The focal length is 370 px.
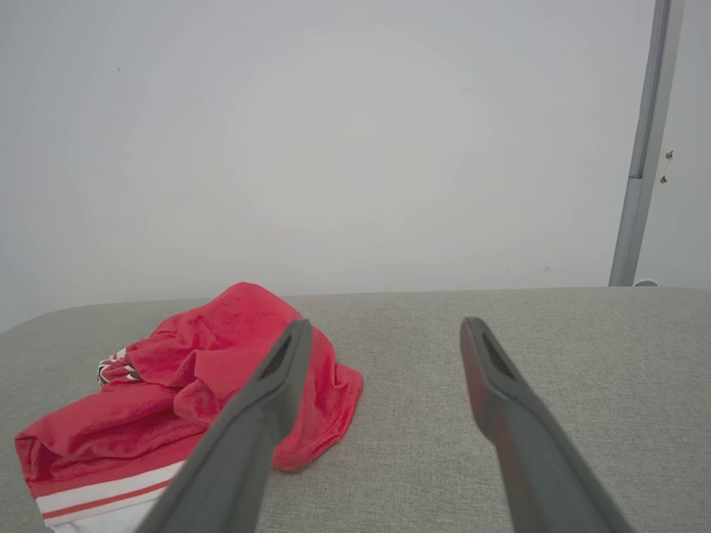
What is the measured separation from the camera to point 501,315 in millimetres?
403

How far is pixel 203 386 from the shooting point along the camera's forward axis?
8.85 inches

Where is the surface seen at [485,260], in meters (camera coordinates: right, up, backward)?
(0.224, 0.011, -0.621)

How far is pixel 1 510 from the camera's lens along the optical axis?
27.1 centimetres

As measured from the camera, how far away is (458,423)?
0.273 meters

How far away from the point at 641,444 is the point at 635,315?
0.187 m

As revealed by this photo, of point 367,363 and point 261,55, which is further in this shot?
point 261,55

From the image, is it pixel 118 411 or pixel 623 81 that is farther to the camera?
pixel 623 81

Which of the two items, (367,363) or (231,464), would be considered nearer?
(231,464)

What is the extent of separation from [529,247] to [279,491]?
0.522 metres

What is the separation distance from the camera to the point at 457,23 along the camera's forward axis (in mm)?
490

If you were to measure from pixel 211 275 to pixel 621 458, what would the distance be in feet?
2.273

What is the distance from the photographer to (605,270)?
1.922ft

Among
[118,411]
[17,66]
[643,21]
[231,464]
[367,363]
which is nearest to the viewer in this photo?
[231,464]

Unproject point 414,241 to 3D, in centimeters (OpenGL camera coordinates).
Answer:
(10.2, 4.3, -63.2)

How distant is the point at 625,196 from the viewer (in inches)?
22.74

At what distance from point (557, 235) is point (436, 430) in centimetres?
44.6

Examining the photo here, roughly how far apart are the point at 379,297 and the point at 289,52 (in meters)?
0.386

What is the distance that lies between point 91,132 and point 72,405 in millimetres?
599

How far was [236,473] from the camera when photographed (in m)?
0.066

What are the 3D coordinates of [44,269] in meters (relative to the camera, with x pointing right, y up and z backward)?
(-0.675, -0.007, -0.816)

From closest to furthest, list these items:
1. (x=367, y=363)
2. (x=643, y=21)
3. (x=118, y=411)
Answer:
(x=118, y=411) < (x=367, y=363) < (x=643, y=21)

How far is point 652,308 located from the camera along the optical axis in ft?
1.263
